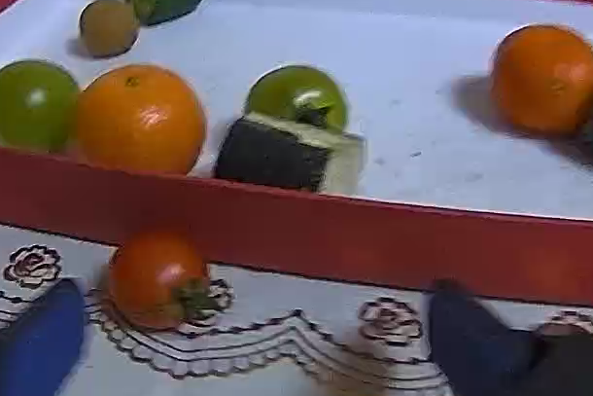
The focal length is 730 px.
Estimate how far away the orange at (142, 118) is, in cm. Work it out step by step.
Physical size ≈ 3.8 cm
Opposite edges: (76, 113), (205, 123)
Apparent size = sqrt((205 - 76)^2 + (123 - 113)^2) = 129 px
Distance = focal length * physical size / apparent size = 730 * 3.8 / 129 = 21.5 cm
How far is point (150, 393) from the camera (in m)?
0.16
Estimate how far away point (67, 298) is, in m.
0.12
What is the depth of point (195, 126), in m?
0.21
